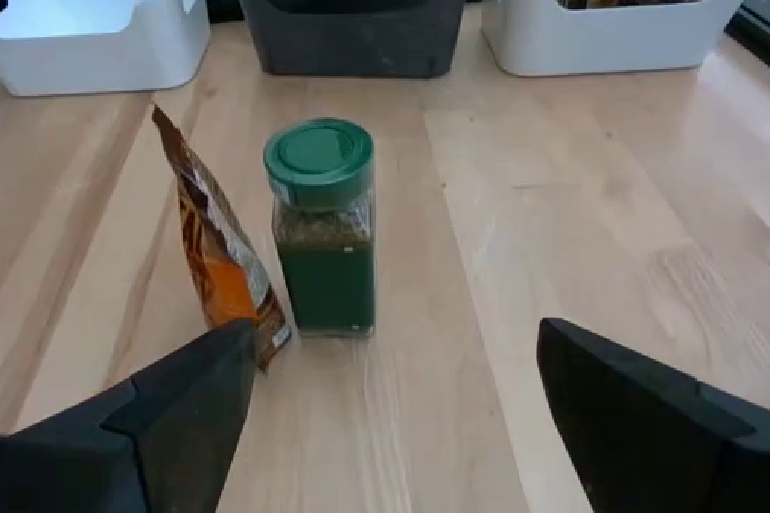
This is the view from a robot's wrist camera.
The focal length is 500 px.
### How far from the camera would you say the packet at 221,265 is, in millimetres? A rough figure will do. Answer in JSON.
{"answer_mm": 193}

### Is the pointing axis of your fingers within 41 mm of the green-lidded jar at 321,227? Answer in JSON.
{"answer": true}

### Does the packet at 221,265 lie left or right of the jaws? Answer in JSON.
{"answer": "left"}

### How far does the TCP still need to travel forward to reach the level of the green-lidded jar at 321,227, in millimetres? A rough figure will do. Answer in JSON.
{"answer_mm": 97}

